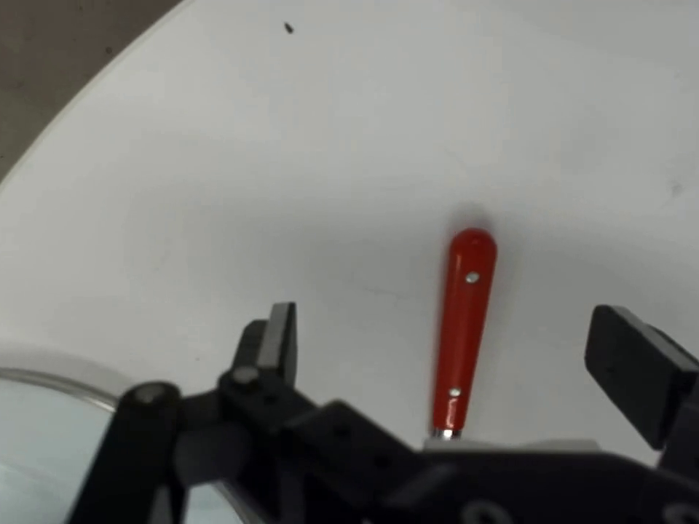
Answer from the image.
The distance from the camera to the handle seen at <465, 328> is 210 millimetres.
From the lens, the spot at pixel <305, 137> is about 193 millimetres away.
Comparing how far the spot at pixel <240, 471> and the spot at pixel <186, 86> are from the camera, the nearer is the spot at pixel <240, 471>.
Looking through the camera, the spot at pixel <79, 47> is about 912 millimetres away.
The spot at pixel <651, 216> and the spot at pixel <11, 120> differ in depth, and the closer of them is the spot at pixel <651, 216>.
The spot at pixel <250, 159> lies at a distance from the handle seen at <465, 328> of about 105 millimetres.
